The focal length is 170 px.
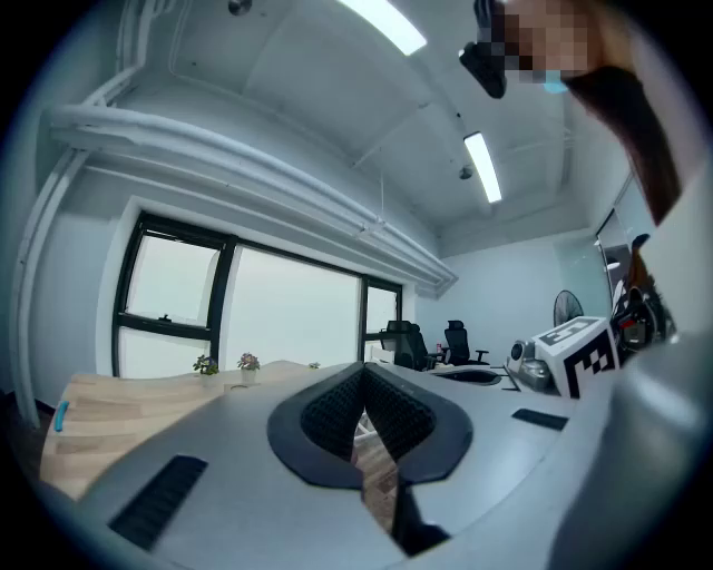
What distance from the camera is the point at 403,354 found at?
2.12 m

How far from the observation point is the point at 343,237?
6.154 feet

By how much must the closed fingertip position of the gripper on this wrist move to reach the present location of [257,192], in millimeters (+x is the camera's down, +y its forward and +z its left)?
(-730, 943, 760)

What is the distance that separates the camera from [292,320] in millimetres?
1701

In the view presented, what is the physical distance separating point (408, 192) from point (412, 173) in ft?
1.37

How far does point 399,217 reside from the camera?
2586 millimetres

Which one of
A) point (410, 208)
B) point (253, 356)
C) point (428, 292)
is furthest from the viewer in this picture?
point (428, 292)

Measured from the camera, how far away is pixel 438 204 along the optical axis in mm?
2851

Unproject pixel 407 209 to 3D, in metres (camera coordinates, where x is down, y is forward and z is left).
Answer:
(-1.311, 2.819, -0.865)

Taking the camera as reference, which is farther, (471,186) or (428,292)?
(428,292)

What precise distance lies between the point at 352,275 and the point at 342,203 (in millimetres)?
1189

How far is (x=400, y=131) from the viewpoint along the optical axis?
1617mm

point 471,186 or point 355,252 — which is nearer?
point 355,252

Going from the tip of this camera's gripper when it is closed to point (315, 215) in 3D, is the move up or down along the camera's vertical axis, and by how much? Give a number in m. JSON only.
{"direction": "up", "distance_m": 0.643}

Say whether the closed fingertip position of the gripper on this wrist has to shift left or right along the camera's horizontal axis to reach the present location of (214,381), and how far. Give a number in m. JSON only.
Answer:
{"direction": "left", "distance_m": 0.752}

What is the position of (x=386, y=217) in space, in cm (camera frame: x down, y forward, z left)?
(-94.5, 233.0, -39.2)

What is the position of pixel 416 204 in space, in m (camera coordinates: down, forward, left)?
(-1.487, 2.925, -1.080)

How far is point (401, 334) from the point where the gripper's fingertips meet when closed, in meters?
2.25

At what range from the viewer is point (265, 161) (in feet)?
2.71

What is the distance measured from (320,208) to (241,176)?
0.65 metres

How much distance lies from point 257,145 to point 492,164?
248.9 cm

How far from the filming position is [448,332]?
257.2 cm

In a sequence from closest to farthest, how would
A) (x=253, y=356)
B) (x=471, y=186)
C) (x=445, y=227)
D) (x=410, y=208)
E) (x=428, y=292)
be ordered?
(x=253, y=356) → (x=471, y=186) → (x=410, y=208) → (x=428, y=292) → (x=445, y=227)

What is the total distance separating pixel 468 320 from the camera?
2835 millimetres

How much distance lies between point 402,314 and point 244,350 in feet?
7.79

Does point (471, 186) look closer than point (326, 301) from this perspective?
No

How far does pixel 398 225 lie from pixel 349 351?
2.00 m
